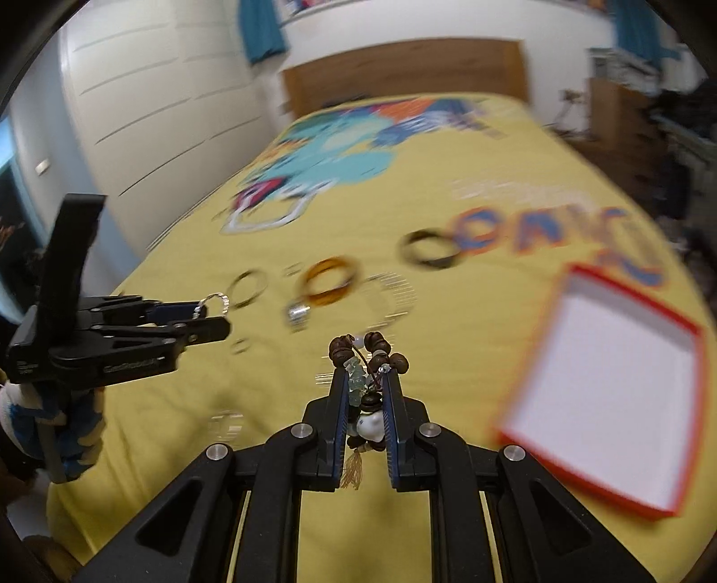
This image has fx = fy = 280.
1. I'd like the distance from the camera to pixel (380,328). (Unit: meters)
That's 0.281 m.
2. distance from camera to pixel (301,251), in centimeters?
It's 41.3 cm away.
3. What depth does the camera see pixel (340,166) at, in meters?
0.687 m from the camera.
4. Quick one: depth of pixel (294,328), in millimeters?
309 mm, roughly.
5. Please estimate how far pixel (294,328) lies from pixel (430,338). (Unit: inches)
The distance is about 6.0 in.
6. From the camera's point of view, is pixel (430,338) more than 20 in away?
no
